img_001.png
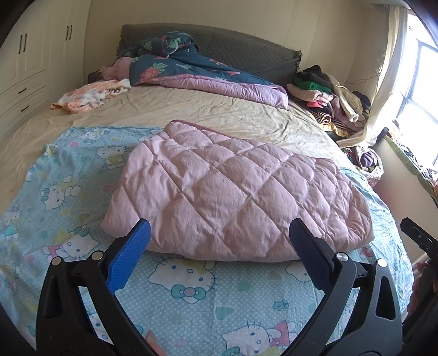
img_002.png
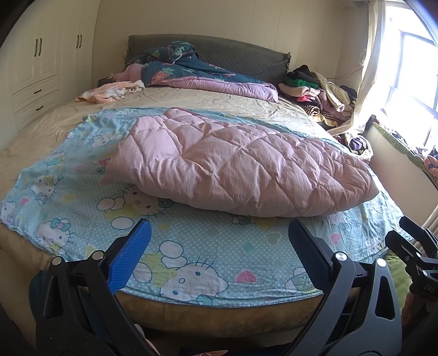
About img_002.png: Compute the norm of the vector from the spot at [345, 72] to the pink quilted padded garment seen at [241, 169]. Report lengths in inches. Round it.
113

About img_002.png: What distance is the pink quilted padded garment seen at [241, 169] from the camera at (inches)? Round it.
10

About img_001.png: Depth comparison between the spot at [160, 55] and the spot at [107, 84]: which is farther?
spot at [160, 55]

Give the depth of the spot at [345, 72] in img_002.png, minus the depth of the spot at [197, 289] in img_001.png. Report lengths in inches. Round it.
58

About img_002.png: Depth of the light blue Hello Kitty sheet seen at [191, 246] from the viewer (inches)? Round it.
9

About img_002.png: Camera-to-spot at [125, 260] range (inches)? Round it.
3

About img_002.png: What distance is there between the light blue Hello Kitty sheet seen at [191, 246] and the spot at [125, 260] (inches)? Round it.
7

